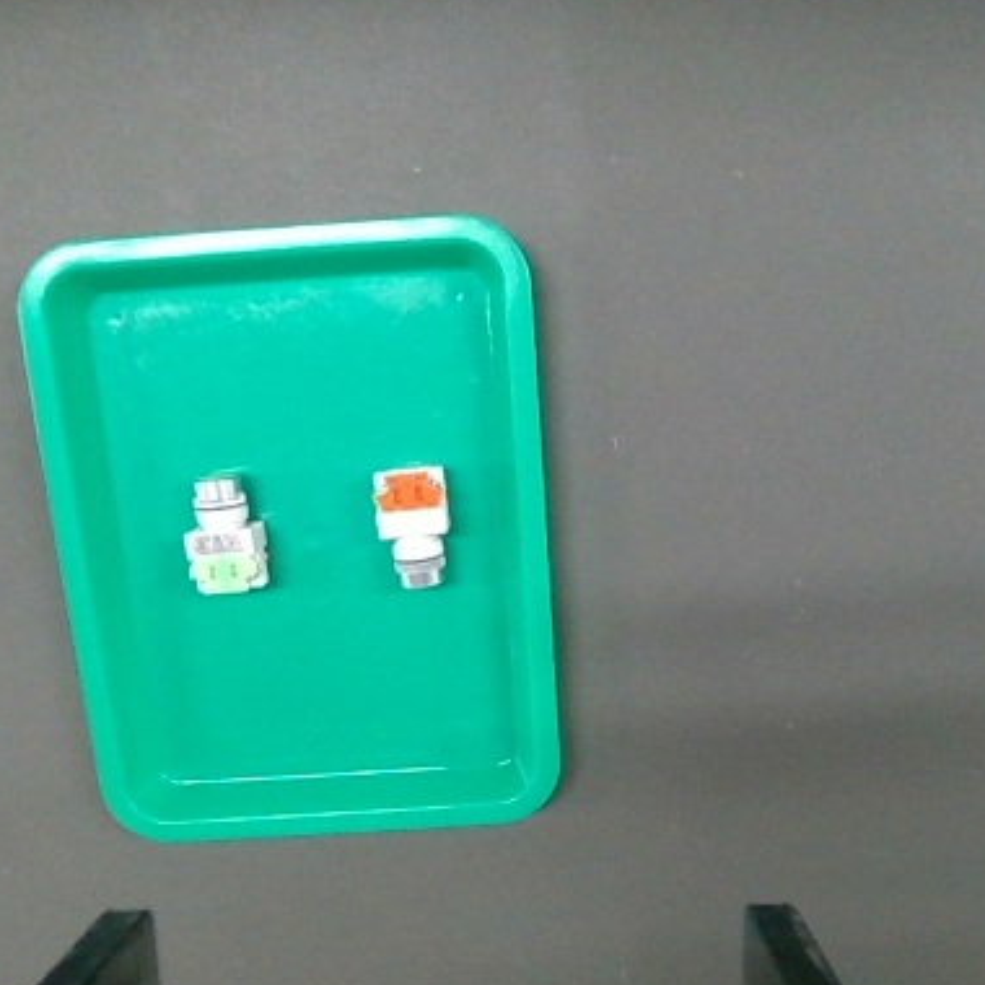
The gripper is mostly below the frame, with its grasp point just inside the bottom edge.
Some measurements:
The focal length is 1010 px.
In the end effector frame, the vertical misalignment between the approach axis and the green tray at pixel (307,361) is 15.4 cm up.
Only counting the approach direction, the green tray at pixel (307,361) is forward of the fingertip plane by 39.4 cm.
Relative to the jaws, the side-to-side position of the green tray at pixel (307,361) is 10.5 cm to the left.
